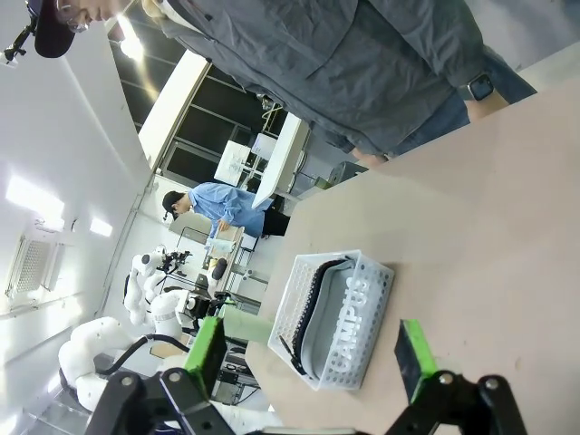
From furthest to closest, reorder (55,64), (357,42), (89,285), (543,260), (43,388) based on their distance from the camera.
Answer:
(89,285) → (43,388) → (55,64) → (357,42) → (543,260)

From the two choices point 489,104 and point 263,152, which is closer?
point 489,104

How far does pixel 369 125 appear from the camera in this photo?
0.59 metres

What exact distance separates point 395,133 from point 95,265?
18.296 ft

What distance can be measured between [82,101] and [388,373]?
353.4 cm

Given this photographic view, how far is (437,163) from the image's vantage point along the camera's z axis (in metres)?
0.51

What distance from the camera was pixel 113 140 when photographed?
406.6 centimetres

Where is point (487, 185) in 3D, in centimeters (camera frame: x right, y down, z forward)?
(26.2, -5.4, 37.1)

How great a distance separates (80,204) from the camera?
3.63 meters

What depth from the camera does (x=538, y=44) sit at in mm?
936

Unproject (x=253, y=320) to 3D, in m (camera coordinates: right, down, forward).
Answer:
(-0.092, 0.276, 0.952)

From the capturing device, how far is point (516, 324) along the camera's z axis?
0.26 m

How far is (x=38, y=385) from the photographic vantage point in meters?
3.22

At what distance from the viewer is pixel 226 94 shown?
621.5cm

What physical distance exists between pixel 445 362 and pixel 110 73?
4.00 meters

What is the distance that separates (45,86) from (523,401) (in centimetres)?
308.5

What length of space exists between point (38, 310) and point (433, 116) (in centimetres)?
417.0

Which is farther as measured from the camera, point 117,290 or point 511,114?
point 117,290

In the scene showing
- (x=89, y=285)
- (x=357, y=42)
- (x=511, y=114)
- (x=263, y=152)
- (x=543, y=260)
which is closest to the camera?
(x=543, y=260)

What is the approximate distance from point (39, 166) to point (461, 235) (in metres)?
3.21

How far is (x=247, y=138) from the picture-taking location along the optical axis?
6519 millimetres

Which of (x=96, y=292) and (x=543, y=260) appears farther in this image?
(x=96, y=292)

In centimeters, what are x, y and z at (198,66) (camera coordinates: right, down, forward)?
(-167.9, -313.3, 579.3)
